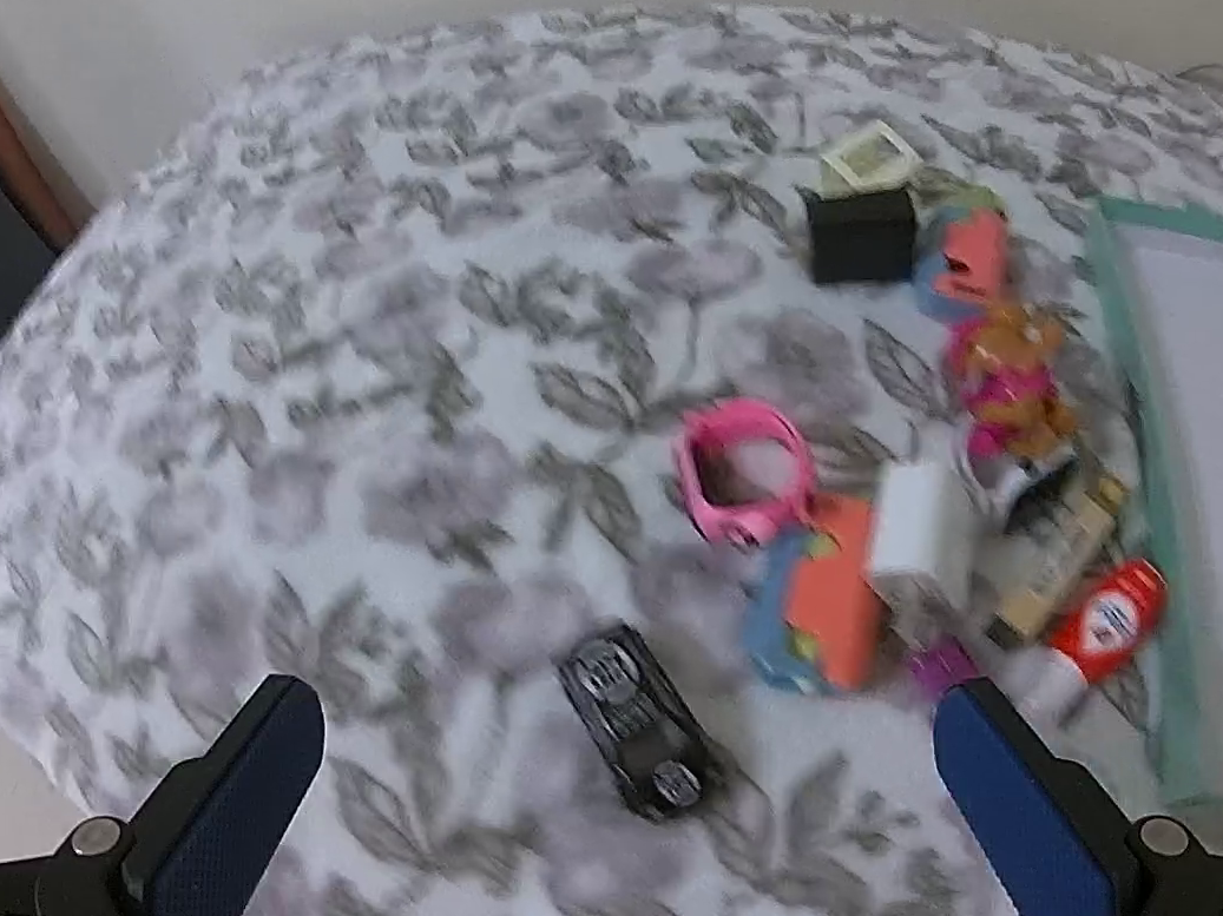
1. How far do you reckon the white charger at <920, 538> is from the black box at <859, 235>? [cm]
They're about 16 cm apart.
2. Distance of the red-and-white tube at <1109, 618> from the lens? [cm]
About 21 cm.
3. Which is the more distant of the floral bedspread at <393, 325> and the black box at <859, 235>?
The floral bedspread is deeper.
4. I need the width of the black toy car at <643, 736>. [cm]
Around 3 cm, I'd say.
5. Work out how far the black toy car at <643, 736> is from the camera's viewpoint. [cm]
Close to 22 cm.
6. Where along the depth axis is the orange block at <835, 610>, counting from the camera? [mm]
About 235 mm.
